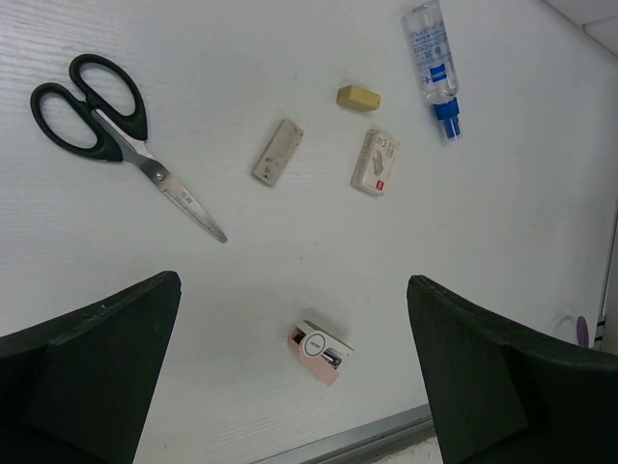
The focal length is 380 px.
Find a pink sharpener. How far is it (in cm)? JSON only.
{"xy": [320, 351], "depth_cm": 33.6}
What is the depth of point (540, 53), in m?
0.458
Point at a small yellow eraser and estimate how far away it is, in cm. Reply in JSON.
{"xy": [357, 96], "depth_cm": 32.0}
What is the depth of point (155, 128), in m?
0.268
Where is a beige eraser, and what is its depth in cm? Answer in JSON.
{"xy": [277, 152], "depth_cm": 30.4}
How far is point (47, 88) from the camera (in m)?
0.230
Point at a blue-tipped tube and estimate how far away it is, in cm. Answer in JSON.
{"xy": [434, 60], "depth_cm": 34.9}
